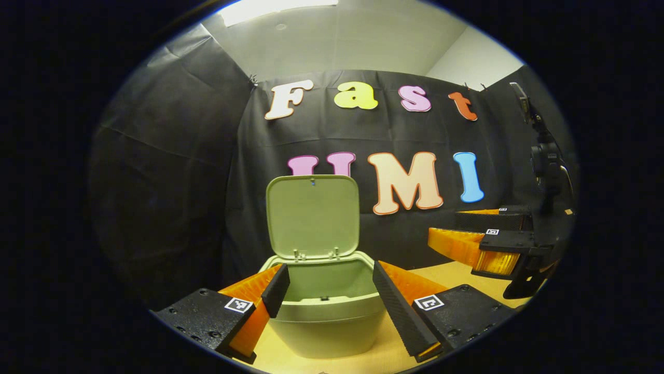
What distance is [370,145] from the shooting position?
71.7cm

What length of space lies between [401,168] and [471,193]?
436 mm

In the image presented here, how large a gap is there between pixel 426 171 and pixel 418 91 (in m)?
0.563

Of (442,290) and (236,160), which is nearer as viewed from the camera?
(442,290)

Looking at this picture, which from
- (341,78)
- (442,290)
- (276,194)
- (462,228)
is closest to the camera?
(442,290)

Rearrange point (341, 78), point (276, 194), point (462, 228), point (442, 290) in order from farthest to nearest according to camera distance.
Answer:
point (341, 78), point (462, 228), point (276, 194), point (442, 290)

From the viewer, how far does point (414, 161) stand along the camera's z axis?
68.5cm

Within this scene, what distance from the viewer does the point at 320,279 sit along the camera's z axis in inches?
13.63

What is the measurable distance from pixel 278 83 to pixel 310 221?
3.242ft

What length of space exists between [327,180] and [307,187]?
44mm

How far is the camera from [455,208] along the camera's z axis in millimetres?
651

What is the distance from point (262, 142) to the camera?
2.530ft

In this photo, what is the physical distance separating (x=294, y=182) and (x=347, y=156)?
0.450 metres

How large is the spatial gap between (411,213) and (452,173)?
0.322 meters

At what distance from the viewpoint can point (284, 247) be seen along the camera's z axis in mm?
334

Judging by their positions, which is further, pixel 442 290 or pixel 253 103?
pixel 253 103

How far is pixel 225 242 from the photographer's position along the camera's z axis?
2.315 ft

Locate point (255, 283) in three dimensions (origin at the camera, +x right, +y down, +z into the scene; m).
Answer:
(-0.057, 0.079, 0.096)

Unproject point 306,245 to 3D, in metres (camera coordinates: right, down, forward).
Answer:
(-0.055, 0.138, 0.343)

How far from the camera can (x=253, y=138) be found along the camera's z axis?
0.776 metres

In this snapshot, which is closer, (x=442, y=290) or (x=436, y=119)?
(x=442, y=290)

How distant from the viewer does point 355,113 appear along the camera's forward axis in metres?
0.735

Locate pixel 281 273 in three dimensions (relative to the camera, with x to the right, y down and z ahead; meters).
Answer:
(-0.043, 0.083, 0.125)
